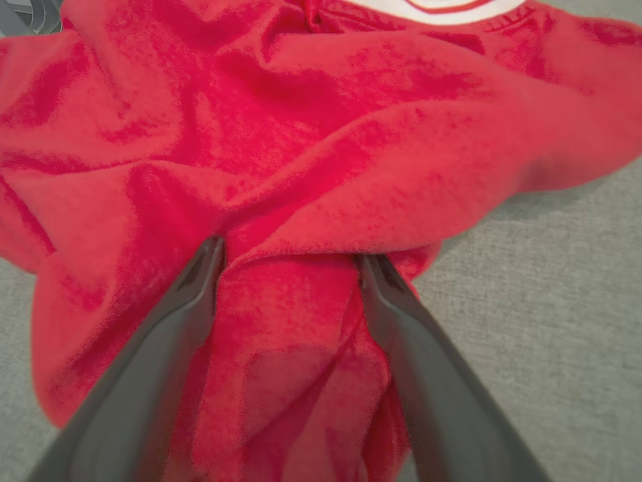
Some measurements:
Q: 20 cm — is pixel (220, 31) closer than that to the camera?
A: Yes.
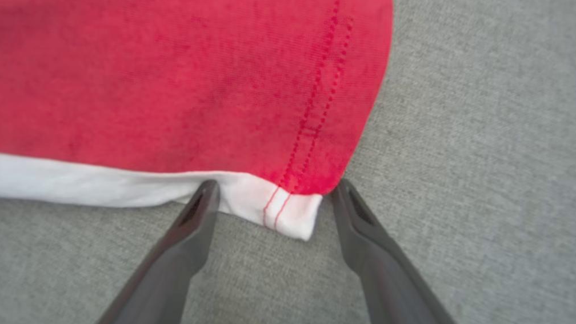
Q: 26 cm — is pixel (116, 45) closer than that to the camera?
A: Yes.
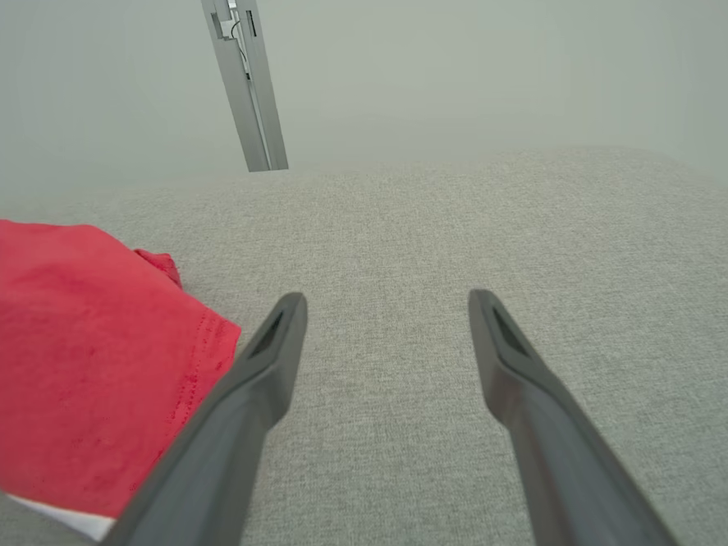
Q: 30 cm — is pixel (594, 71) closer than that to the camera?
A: No.
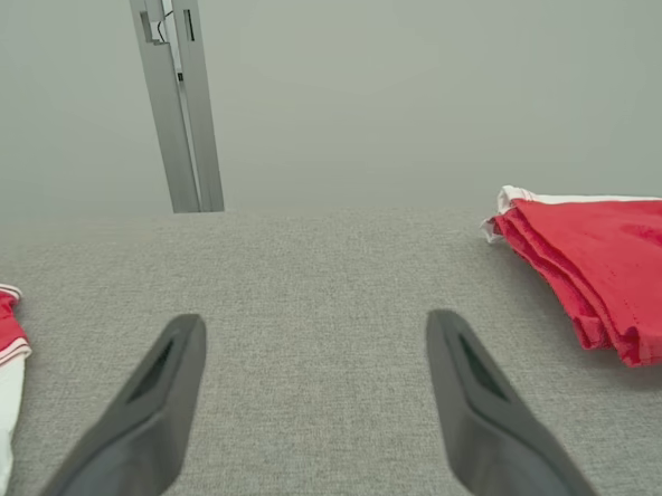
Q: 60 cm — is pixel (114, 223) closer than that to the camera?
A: Yes.
